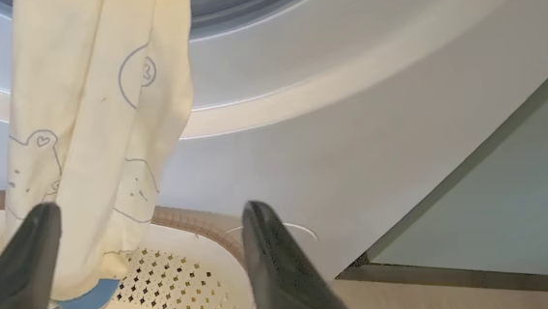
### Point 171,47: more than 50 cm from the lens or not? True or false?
False.

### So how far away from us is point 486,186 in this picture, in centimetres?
45.4 cm.

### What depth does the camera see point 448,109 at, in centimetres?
36.5 cm.

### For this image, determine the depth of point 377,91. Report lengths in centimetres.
33.7 cm.

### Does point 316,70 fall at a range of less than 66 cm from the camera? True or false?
True.

